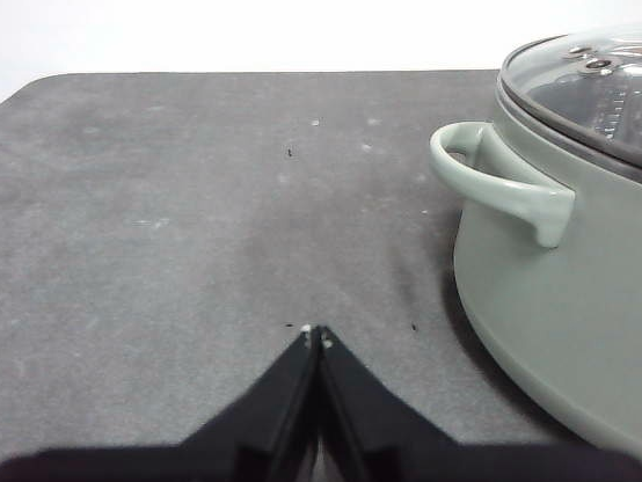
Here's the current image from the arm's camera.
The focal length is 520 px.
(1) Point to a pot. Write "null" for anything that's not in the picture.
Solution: (563,296)
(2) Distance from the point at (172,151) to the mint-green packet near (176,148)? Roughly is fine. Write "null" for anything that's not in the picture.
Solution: null
